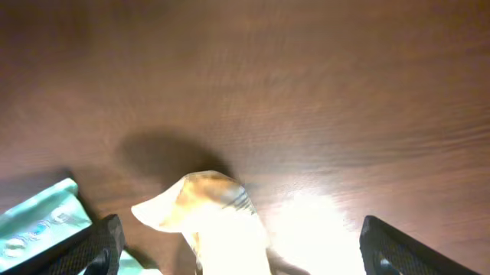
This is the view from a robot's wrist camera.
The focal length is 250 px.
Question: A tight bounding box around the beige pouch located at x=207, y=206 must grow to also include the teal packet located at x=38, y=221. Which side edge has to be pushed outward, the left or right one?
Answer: Left

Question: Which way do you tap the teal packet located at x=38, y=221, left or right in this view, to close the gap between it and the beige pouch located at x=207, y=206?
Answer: Right

